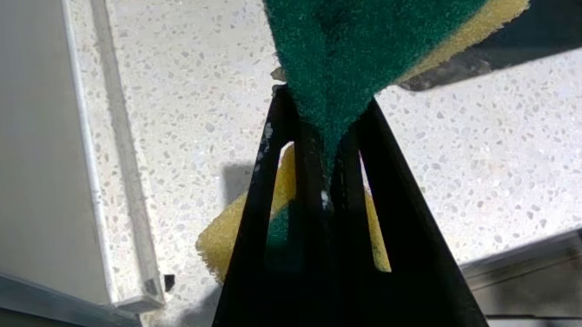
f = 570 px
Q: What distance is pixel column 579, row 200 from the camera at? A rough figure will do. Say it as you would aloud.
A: twelve inches
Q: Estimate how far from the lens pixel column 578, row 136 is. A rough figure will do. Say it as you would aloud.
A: thirteen inches
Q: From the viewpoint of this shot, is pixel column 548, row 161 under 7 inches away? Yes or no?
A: no
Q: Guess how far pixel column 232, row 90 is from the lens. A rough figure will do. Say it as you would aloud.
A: thirteen inches
